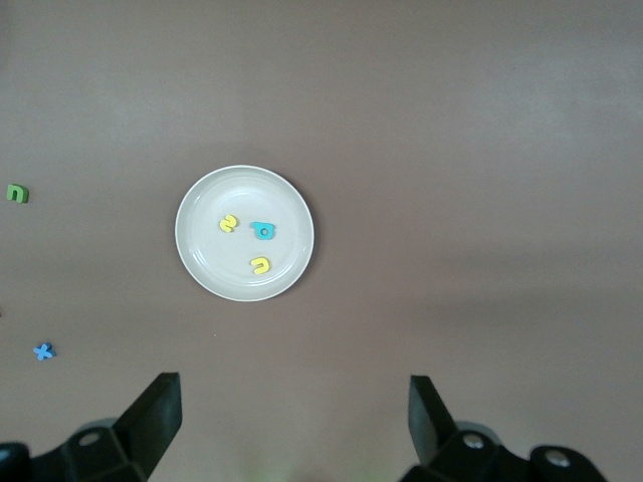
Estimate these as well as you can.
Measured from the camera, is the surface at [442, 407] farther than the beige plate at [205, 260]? no
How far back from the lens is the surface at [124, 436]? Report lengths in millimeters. 112 mm
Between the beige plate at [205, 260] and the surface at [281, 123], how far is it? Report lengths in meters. 0.230 m
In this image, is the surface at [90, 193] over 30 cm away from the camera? yes
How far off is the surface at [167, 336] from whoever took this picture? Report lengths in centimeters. 61.6 cm
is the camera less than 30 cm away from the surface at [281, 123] no
